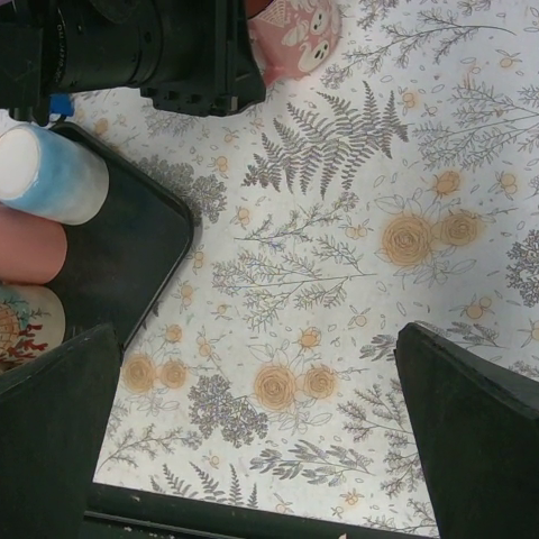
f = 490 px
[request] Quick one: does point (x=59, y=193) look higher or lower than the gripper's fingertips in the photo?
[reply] Higher.
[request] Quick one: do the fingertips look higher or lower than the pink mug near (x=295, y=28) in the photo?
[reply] Lower.
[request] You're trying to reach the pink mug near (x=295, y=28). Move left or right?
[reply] Right.
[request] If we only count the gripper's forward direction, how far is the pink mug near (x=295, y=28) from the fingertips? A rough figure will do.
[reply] 13 inches.
